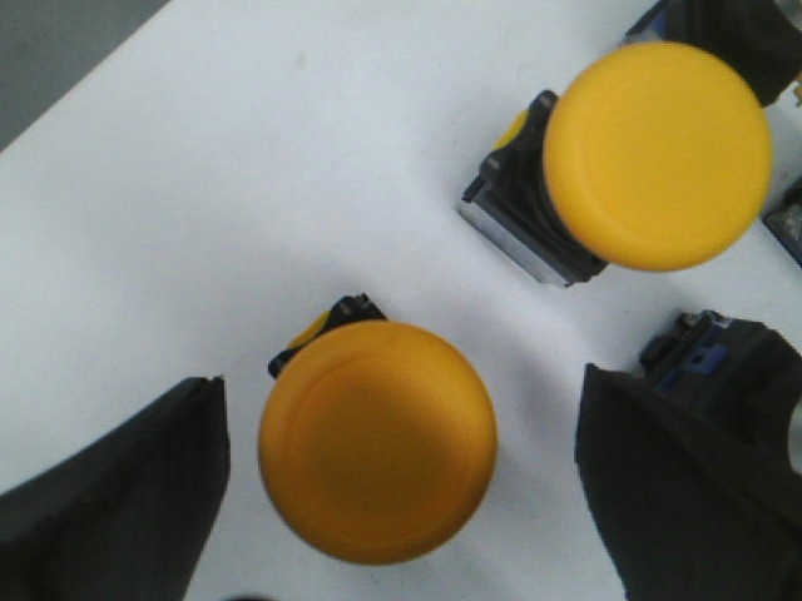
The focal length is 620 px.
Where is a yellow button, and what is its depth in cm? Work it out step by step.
Position in the image: (377, 441)
Edge pixels: (286, 524), (459, 351)
Size in pixels = √((459 - 286)² + (524 - 351)²) = 245 px
Actual size ≈ 3.8 cm
Depth = focal length × actual size / size in pixels = 620 × 3.8 / 245 = 9.6 cm
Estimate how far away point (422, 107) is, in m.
0.176
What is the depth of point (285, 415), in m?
0.097
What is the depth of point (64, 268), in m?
0.166
